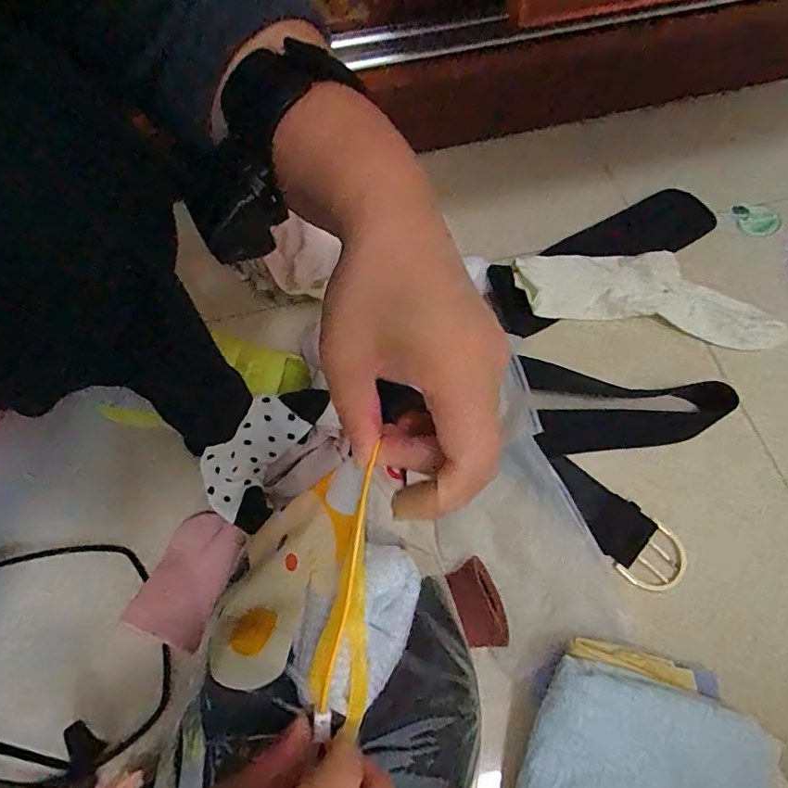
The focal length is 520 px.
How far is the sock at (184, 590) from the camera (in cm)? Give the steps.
Edge pixels: (222, 517), (155, 637)
Real size ≈ 12.1 cm
Apparent size = √((222 − 155)² + (637 − 517)²) = 137 px
Depth = focal length × real size ÷ apparent size = 520 × 12.1 ÷ 137 = 45.9 cm
